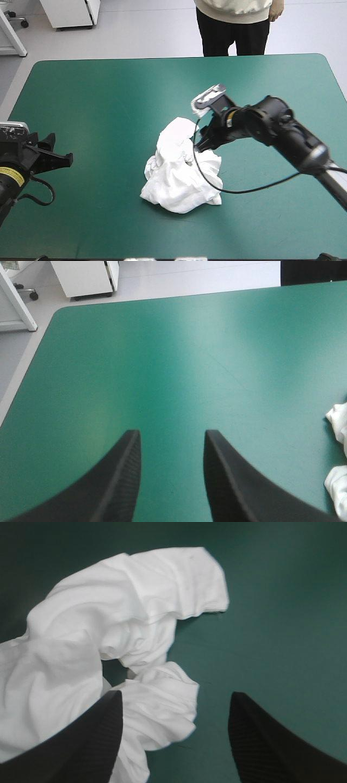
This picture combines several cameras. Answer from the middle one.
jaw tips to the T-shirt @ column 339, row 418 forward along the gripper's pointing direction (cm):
26.1
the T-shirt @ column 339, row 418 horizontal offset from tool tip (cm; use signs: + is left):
-25.7
